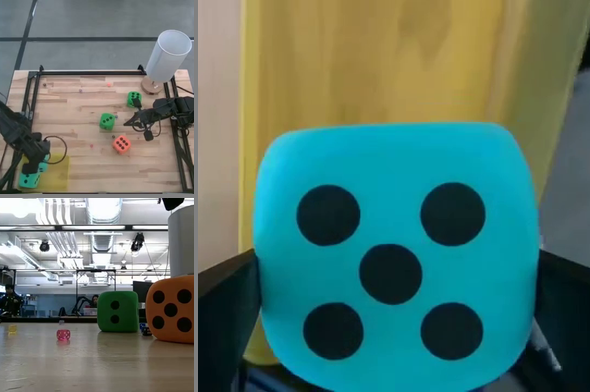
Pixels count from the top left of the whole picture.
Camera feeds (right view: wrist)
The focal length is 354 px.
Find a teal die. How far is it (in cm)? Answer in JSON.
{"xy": [388, 261], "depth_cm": 9.3}
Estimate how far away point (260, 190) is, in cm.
9.6
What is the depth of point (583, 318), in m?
0.081
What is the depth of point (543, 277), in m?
0.094
